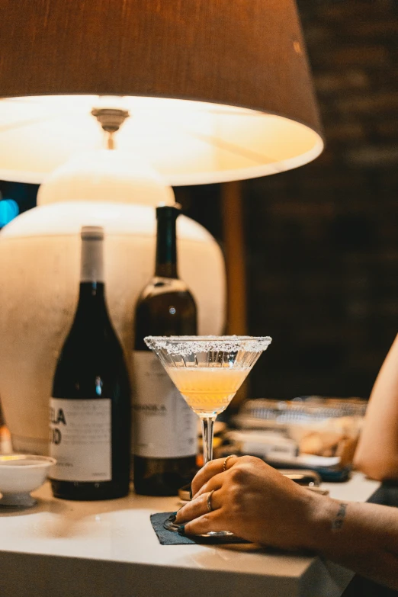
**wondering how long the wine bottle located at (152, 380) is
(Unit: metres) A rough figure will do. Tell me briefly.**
Around 0.30 metres long.

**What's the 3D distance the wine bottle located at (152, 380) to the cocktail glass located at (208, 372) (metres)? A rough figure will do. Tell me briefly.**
Approximately 0.13 metres.

